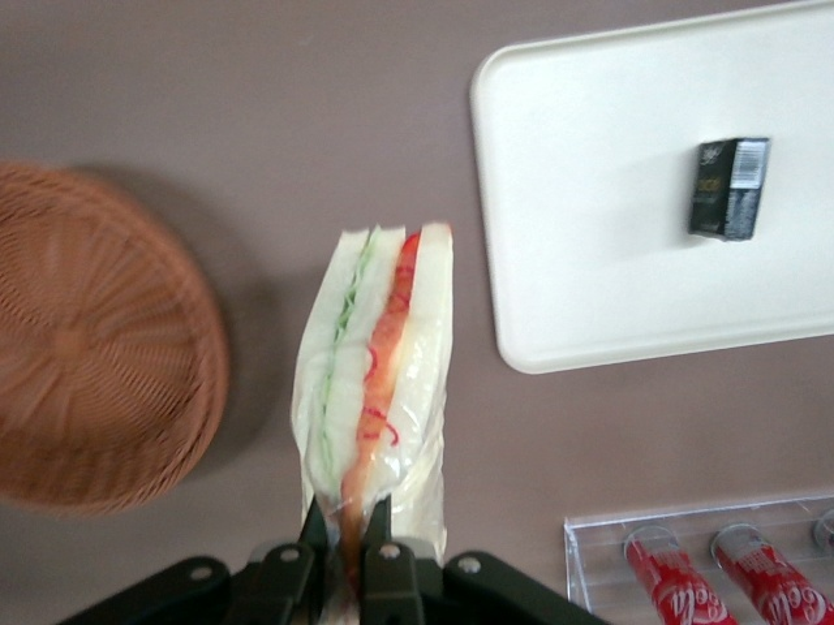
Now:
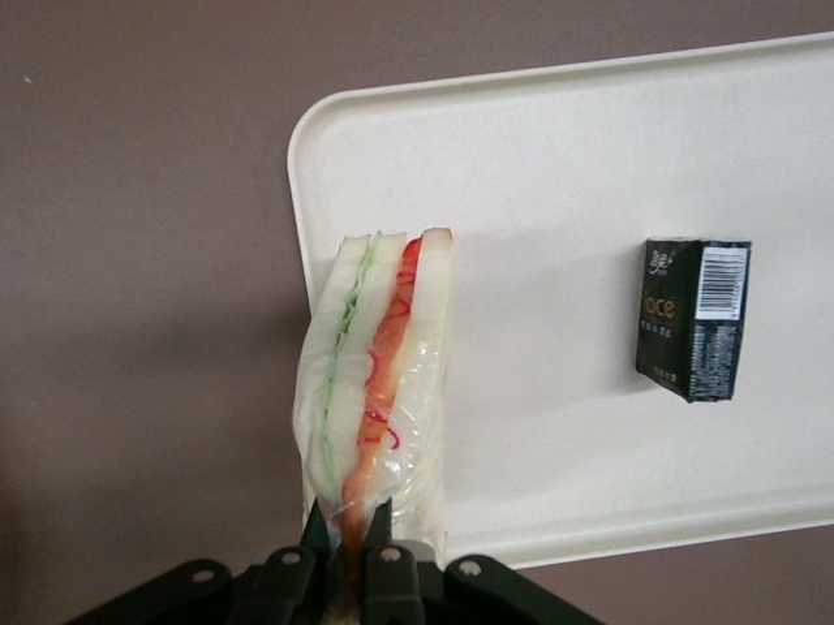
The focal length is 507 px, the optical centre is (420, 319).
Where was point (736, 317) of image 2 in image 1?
[757, 186]
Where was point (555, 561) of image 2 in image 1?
[628, 360]
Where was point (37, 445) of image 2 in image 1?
[302, 282]
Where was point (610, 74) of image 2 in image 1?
[683, 29]
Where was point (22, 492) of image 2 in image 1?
[292, 312]
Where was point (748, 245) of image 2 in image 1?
[768, 139]
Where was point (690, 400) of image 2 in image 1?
[725, 240]
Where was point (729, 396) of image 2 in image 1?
[750, 237]
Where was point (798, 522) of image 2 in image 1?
[789, 335]
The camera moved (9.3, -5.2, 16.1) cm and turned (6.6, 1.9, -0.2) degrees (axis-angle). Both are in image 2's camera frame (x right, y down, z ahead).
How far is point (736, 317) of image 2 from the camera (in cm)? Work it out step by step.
In image 1: (757, 186)
Lens distortion: small
With the camera's turn undone = (757, 186) rotated by (-6.6, -1.9, 0.2) degrees = (726, 250)
Parallax in y = 250 - 317 = -67 px
Pixels from centre = 250 - 319 = -69 px
Depth = (focal length × move down - pixels from centre × move ahead) / parallax = (507 × (-5.2) - (-69) × 16.1) / (-67) = (-2636.4 - (-1110.9)) / (-67) = -1525.5 / (-67) = 22.8 cm
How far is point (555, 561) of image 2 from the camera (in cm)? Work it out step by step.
In image 1: (628, 360)
Lens distortion: small
With the camera's turn undone = (628, 360) rotated by (-6.6, -1.9, 0.2) degrees = (612, 419)
Parallax in y = 419 - 561 = -142 px
Pixels from centre = 419 - 319 = 100 px
Depth = (focal length × move down - pixels from centre × move ahead) / parallax = (507 × (-5.2) - 100 × 16.1) / (-142) = (-2636.4 - 1610) / (-142) = -4246.4 / (-142) = 29.9 cm
